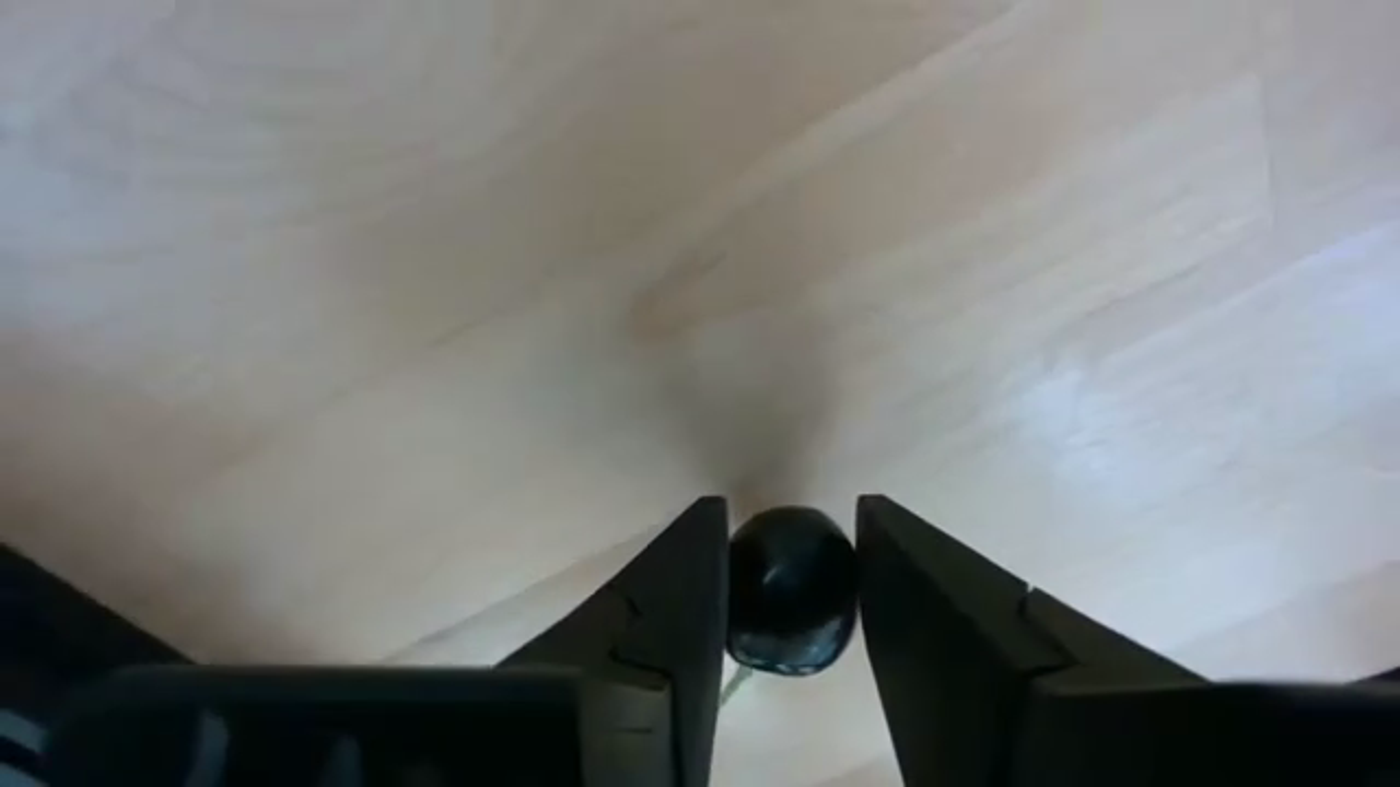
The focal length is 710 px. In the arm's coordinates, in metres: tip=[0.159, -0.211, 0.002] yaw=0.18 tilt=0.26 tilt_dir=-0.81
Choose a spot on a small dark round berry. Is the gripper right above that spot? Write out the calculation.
Small dark round berry: at (790, 591)
Going straight down, the gripper lands at: (771, 524)
Error right in the picture: about 0.000 m
Error up in the picture: about -0.003 m
Picture right, in the arm's axes = (cos(yaw), sin(yaw)) = (cos(0.18), sin(0.18)) = (0.984, 0.179)
Picture up, in the arm's axes = (-sin(yaw), cos(yaw)) = (-0.179, 0.984)
Move = error right * picture right + error up * picture up = 0.000 * (0.984, 0.179) + (-0.003) * (-0.179, 0.984) = (0.001, -0.003) m
Goal = tip + move = (0.159, -0.211) + (0.001, -0.003) = (0.160, -0.214) m
Length of the move = sqrt(0.001^2 + (-0.003)^2) = 0.003 m
Lined up (within 0.02 m)? 0.003 < 0.02, so yes
